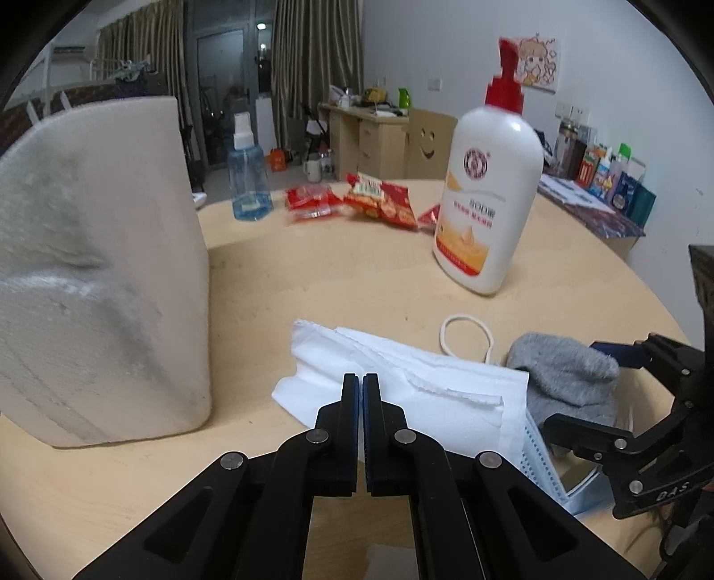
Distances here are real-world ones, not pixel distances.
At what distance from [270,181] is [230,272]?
263.5cm

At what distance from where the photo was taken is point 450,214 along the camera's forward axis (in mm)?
203

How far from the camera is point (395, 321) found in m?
0.19

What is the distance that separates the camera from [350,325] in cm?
18.8

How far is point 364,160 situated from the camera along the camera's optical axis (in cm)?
160.7

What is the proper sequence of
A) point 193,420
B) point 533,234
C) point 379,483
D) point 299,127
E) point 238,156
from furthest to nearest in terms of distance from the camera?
point 299,127
point 533,234
point 238,156
point 193,420
point 379,483

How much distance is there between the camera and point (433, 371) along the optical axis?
4.91 inches

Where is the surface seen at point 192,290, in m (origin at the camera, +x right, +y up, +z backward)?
(-0.107, 0.013, -0.154)

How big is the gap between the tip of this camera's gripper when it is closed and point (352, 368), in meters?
0.009

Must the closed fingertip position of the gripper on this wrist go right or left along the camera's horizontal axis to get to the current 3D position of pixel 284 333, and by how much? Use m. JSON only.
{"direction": "left", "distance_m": 0.050}

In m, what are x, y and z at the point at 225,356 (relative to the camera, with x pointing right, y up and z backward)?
(-0.088, -0.031, -0.164)

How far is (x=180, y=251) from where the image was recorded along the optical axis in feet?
0.46

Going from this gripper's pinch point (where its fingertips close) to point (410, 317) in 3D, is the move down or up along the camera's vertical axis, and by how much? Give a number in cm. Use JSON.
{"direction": "up", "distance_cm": 2.9}

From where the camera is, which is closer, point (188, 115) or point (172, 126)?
point (172, 126)

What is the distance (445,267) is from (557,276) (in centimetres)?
14.7

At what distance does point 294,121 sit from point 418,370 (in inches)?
120.66

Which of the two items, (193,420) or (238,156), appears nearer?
(193,420)

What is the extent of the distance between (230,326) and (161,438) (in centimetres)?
9.4

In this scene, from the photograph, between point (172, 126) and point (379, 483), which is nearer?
point (379, 483)

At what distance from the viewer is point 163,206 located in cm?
11.1

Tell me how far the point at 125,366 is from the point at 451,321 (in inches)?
7.80

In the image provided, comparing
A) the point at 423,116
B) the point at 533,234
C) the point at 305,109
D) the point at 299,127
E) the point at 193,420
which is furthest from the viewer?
the point at 299,127

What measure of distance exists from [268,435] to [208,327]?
96 millimetres

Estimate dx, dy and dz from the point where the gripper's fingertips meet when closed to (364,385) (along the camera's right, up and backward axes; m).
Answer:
(0.003, 0.004, 0.020)

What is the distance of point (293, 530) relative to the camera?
0.04 metres

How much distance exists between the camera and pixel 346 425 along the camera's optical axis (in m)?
0.09

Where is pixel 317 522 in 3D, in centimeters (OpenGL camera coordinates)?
(-1.9, -9.9, -10.0)
